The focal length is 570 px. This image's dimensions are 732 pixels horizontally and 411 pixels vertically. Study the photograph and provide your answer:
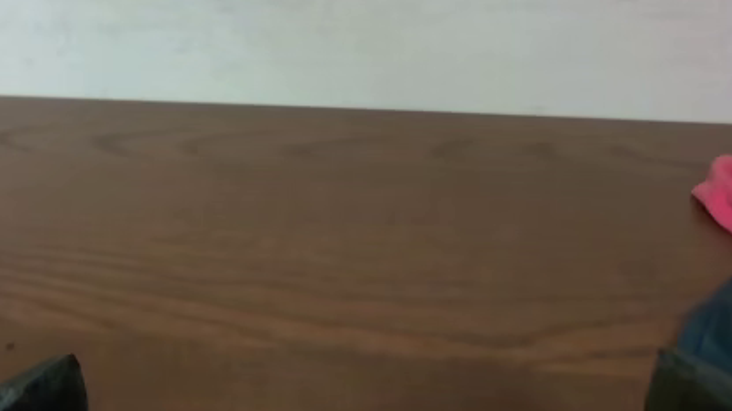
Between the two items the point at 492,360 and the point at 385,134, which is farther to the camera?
the point at 385,134

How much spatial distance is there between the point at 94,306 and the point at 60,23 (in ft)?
1.254

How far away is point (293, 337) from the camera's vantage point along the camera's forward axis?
33.1 cm

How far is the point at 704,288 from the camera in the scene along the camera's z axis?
364mm

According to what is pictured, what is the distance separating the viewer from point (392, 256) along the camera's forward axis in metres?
0.394

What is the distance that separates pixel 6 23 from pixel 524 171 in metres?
0.560

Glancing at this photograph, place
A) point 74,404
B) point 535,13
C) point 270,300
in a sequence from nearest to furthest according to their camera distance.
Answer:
point 74,404 < point 270,300 < point 535,13

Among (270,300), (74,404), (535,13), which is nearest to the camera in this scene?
(74,404)

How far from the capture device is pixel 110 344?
1.070 feet

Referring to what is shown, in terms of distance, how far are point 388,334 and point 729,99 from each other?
0.444 meters

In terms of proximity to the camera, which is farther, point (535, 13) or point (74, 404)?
point (535, 13)

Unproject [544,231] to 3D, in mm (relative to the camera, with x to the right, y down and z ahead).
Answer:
(129, 19, 417)

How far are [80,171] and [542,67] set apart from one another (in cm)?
44.1

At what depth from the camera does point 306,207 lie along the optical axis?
1.465ft

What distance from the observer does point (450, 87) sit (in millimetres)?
580

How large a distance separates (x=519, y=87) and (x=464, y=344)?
1.083 ft

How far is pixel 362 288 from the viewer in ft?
1.207

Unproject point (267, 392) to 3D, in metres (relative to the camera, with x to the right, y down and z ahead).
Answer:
(-0.051, 0.097, 0.299)

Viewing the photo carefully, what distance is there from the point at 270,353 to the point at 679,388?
0.260 m

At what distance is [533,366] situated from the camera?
12.30 inches

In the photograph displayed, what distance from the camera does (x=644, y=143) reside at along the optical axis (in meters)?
0.533

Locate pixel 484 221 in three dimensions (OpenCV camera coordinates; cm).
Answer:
(8.8, 1.2, 42.8)

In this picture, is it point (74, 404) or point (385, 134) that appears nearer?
point (74, 404)
